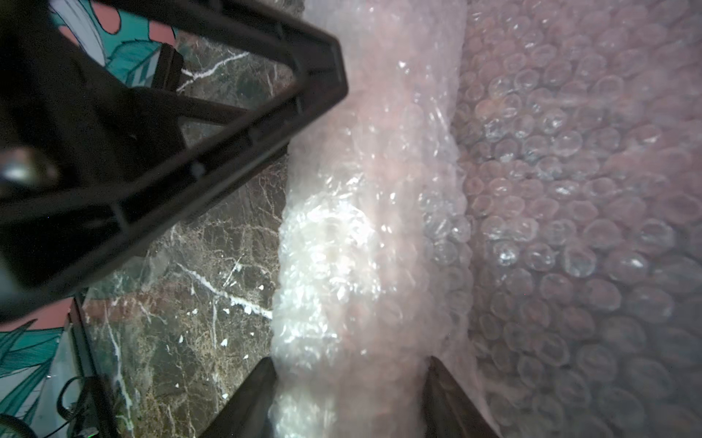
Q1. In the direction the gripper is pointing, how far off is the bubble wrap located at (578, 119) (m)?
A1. About 0.042 m.

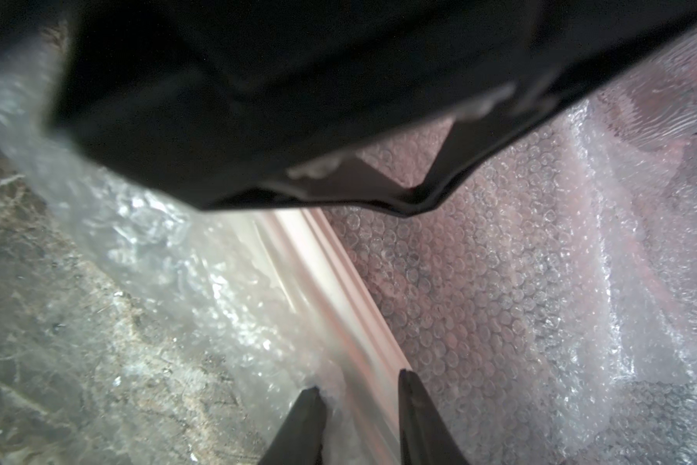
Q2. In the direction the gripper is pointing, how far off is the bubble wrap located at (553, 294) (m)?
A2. About 0.111 m.

